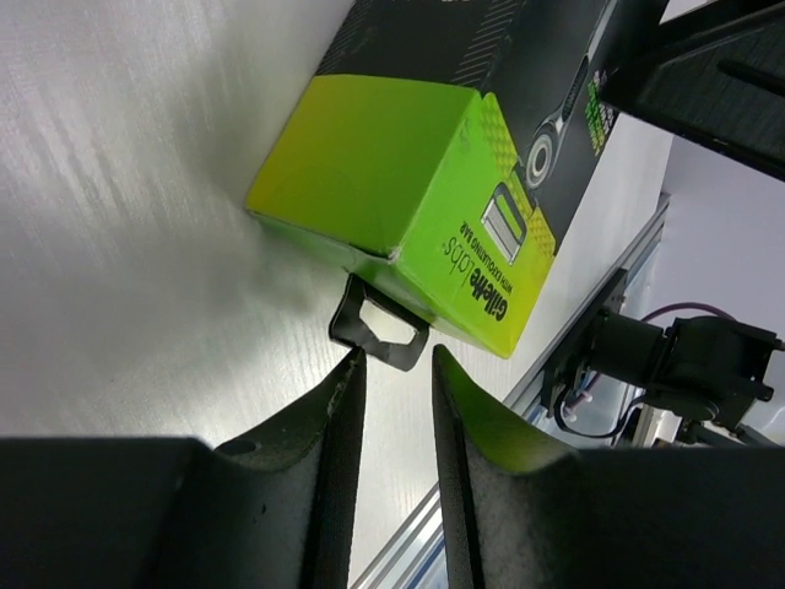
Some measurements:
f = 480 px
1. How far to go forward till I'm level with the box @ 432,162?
1.0 centimetres.
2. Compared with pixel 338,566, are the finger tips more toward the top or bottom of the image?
Top.
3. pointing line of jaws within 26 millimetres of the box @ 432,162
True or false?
False.
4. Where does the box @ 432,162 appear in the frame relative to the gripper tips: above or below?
Above.
